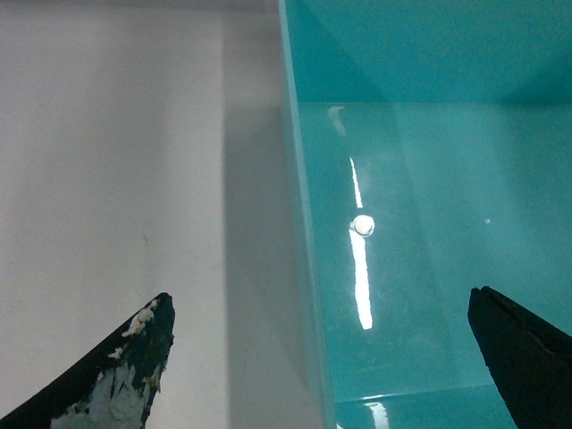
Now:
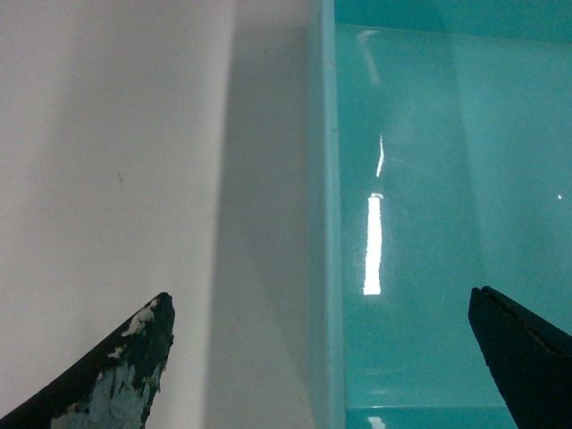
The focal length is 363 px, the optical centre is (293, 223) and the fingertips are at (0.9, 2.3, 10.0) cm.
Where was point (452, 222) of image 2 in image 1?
[407, 249]
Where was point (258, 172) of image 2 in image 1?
[254, 224]
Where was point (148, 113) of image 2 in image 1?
[163, 186]
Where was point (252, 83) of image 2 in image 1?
[242, 155]
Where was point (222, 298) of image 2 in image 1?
[237, 328]
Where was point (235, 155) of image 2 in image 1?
[234, 212]
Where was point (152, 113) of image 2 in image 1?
[165, 186]
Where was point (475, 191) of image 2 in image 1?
[422, 222]
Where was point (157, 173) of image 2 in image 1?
[175, 233]
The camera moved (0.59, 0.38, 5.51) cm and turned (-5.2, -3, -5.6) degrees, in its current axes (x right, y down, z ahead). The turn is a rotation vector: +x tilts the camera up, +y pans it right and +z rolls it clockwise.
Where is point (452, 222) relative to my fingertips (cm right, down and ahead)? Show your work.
In image 1: (407, 249)
Lens distortion: small
With the camera's turn undone = (407, 249) rotated by (5.2, 3, 5.6) degrees = (426, 228)
Shift in x = 426 − 452 = -26 px
Pixels from centre = 426 − 293 = 133 px
Depth = (focal length × move right − pixels from centre × move ahead) ÷ shift = (363 × 0.59 − 133 × 5.51) ÷ (-26) = (214.17 − 732.83) ÷ (-26) = -518.66 ÷ (-26) = 19.9 cm
Right of the camera = (x − centre x) × depth ÷ focal length = (452 − 293) × 19.9 ÷ 363 = 8.7 cm
Down from the camera = (y − centre y) × depth ÷ focal length = (222 − 223) × 19.9 ÷ 363 = -0.1 cm
From the fingertips = (right, down, depth) − fingertips = (8.7, -0.1, 19.9) − (0.9, 2.3, 10.0) = (7.8, -2.4, 9.9) cm
Between the fingers? no
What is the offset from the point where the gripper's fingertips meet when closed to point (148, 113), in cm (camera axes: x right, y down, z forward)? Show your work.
In image 1: (163, 186)
Lens distortion: small
With the camera's turn undone = (163, 186) rotated by (5.2, 3, 5.6) degrees = (188, 142)
Shift in x = 188 − 148 = 40 px
Pixels from centre = 188 − 293 = -105 px
Depth = (focal length × move right − pixels from centre × move ahead) ÷ shift = (363 × 0.59 − (-105) × 5.51) ÷ 40 = (214.17 − (-578.55)) ÷ 40 = 792.72 ÷ 40 = 19.8 cm
Right of the camera = (x − centre x) × depth ÷ focal length = (148 − 293) × 19.8 ÷ 363 = -7.9 cm
Down from the camera = (y − centre y) × depth ÷ focal length = (113 − 223) × 19.8 ÷ 363 = -6.0 cm
From the fingertips = (right, down, depth) − fingertips = (-7.9, -6.0, 19.8) − (0.9, 2.3, 10.0) = (-8.8, -8.3, 9.8) cm
Between the fingers? no
